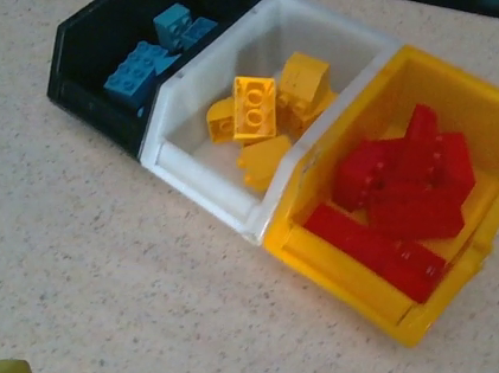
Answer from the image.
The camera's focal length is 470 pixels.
Prompt: Give the true size of the yellow lego at [253, 92] along its longest axis. Report lengths in mm. A rough figure will do. Number only.
Response: 50

Prompt: Which sits in front relative to the camera, the yellow lego at [253, 92] or the blue brick at [172, 23]?
Response: yellow lego

Prompt: Do you know how wide the yellow lego at [253, 92] is? Report lengths in mm. A rough figure will do. Number only.
Response: 32

